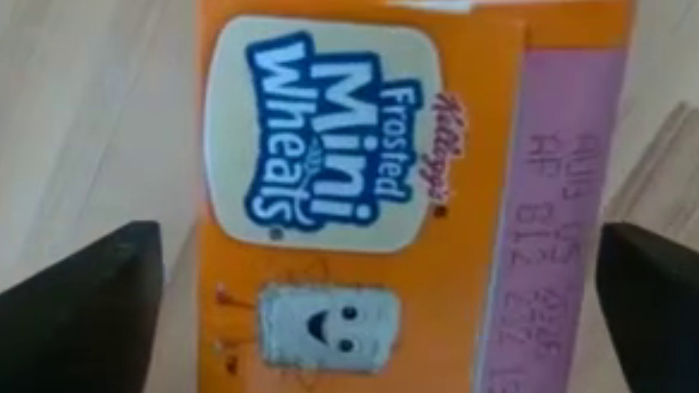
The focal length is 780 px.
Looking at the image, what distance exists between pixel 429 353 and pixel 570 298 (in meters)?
0.02

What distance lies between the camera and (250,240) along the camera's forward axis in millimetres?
76

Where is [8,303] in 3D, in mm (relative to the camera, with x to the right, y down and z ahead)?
(-34, 11, 77)

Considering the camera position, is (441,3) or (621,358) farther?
(621,358)

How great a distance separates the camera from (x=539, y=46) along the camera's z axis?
0.07 meters

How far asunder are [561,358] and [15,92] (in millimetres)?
159

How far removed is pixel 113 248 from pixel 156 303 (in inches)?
0.55

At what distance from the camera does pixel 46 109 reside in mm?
196

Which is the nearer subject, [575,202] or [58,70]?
[575,202]

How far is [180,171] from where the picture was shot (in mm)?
206

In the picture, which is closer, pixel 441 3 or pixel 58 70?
pixel 441 3

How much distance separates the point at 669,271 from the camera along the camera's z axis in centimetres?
9.2

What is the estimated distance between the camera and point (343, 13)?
0.07 meters

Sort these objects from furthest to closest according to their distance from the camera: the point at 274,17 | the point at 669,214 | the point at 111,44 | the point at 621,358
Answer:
the point at 669,214
the point at 111,44
the point at 621,358
the point at 274,17

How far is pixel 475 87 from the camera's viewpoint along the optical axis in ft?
0.23

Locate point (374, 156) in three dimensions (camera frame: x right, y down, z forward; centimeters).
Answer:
(0.2, -0.4, 7.3)

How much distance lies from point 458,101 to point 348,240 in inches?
0.67

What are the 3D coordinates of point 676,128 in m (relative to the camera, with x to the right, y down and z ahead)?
(0.088, -0.019, 0.210)

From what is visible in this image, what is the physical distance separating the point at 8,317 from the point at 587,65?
60mm

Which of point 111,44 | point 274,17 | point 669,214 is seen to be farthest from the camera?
point 669,214

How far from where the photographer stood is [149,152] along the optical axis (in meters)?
0.20

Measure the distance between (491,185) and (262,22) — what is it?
1.06 inches

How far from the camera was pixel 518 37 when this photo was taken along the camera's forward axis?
0.231ft
